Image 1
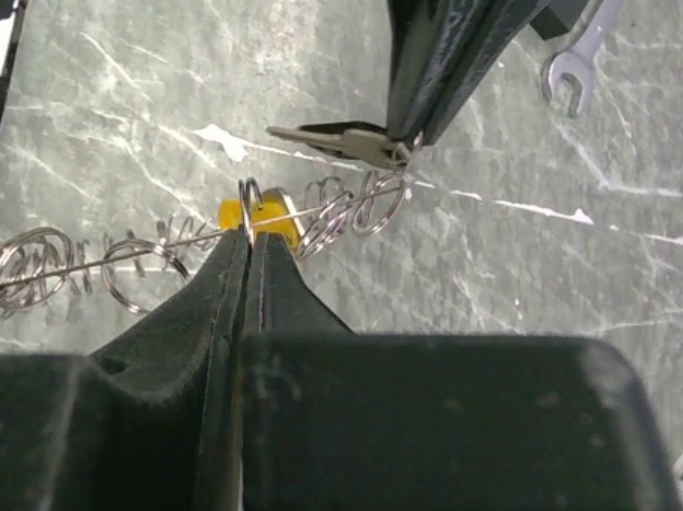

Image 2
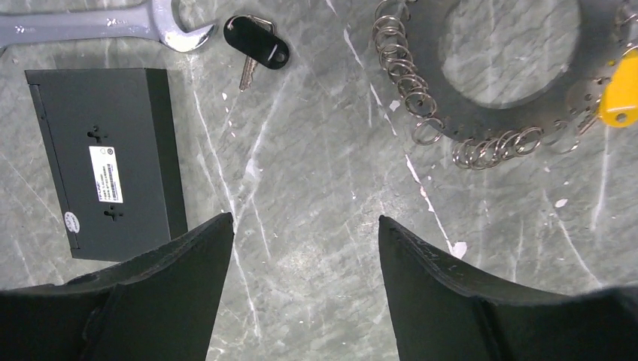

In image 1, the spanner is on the right.
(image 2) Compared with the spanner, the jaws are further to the right in the image.
